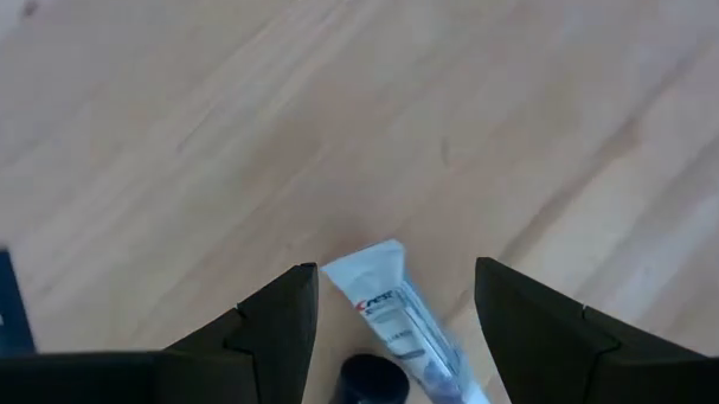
- I need to know if the white tube at (x=405, y=331) is closer than 2.7 inches to the camera. Write 1 for yes and 0 for no.
- 0
- what is distance of pixel (x=184, y=314) to the camera
No need to be exact.
- approx. 6 inches
- How far does pixel (x=313, y=79) lie from the point of view of this shot? No need to be exact.
- approx. 6 inches
- Is pixel (x=405, y=250) or pixel (x=140, y=65) the nearer one?
- pixel (x=140, y=65)
- Is pixel (x=25, y=255) out past 3 inches from the camera? Write 1 for yes and 0 for no.
- 1
- what is distance of pixel (x=281, y=94) to the camera
No need to be exact.
- approx. 6 inches
- Could you estimate how far pixel (x=328, y=181) is from the camera? No need to be exact.
- approx. 6 inches
